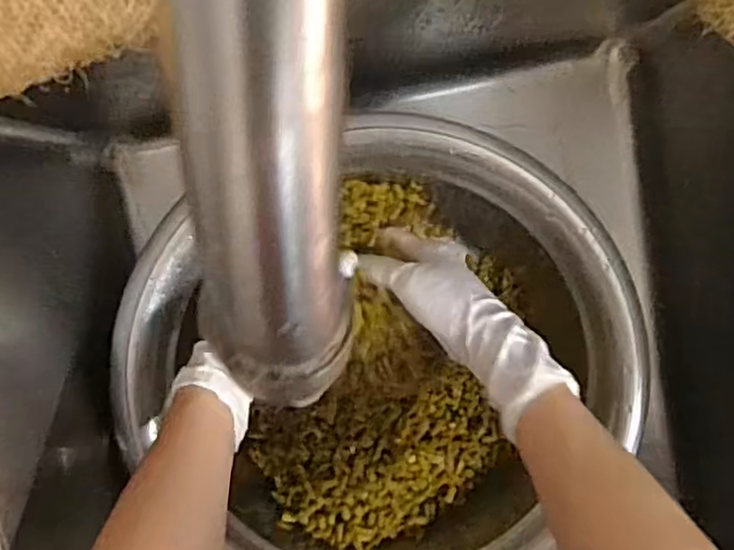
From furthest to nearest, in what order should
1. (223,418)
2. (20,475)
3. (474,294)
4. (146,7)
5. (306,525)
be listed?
(306,525) → (474,294) → (223,418) → (20,475) → (146,7)

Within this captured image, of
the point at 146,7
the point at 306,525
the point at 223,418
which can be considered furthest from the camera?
the point at 306,525

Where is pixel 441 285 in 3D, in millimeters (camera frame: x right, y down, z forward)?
(50, 7, 456)

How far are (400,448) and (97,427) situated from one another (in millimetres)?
226

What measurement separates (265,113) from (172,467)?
0.349m

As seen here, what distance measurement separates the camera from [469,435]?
0.562 m

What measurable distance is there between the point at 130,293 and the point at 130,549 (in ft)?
0.605

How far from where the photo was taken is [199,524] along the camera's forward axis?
1.211ft

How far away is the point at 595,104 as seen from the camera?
0.571m

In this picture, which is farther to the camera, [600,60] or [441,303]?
[600,60]

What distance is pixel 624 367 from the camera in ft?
1.590

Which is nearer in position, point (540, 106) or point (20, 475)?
point (20, 475)

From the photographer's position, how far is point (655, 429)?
1.917 feet

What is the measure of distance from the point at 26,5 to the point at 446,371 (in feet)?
1.345

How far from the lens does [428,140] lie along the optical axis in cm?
46.6

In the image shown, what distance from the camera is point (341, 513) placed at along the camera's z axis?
535mm

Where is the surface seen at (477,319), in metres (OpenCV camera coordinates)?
(0.071, 0.029, 0.440)

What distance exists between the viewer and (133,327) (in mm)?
473

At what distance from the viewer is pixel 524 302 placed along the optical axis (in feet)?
1.881

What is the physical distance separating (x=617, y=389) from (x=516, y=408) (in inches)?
4.49

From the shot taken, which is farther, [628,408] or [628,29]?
[628,29]

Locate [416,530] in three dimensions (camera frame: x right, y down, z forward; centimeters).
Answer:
(4.1, 20.9, 55.5)

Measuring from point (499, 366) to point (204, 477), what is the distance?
189 millimetres
